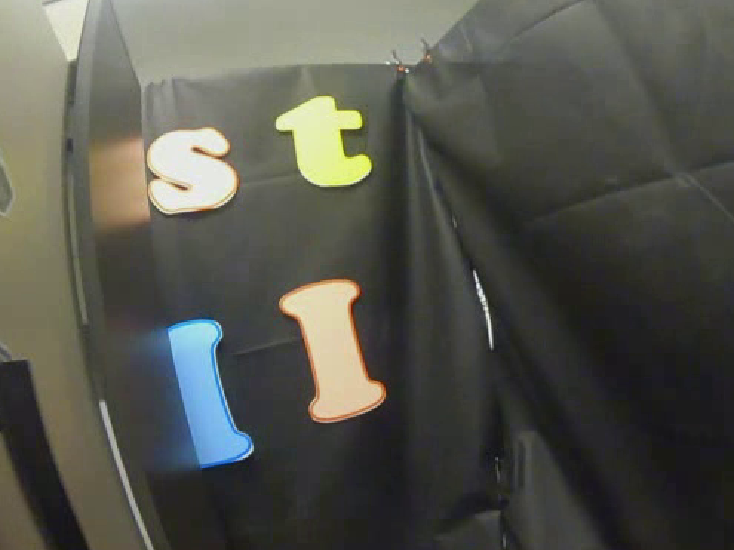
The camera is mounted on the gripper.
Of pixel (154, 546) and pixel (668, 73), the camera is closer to pixel (154, 546).
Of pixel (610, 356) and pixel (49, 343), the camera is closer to pixel (49, 343).
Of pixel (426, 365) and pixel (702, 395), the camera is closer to pixel (702, 395).
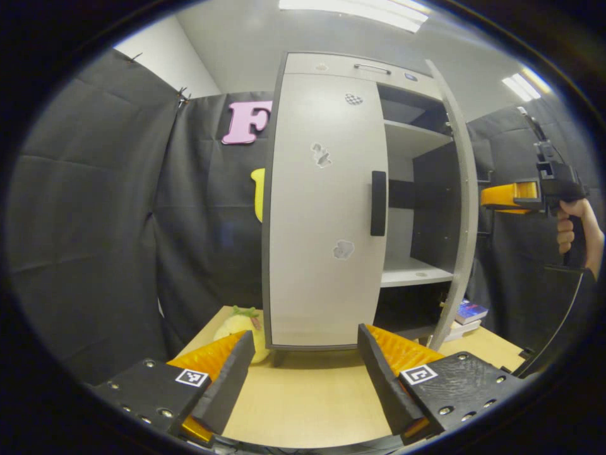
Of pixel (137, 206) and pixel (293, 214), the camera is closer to pixel (293, 214).
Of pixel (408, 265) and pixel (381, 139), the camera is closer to pixel (381, 139).
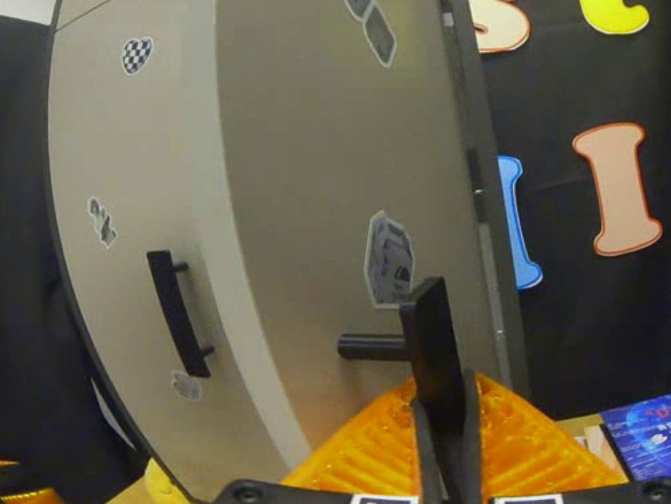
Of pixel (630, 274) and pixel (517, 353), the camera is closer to pixel (517, 353).
